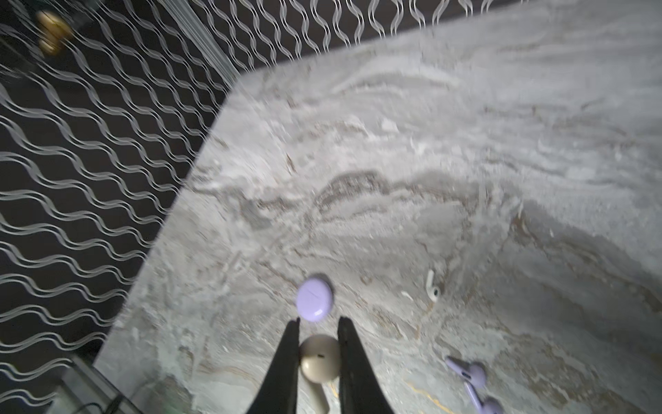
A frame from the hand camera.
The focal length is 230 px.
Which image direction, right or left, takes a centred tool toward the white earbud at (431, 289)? right
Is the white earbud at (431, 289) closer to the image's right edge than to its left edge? yes
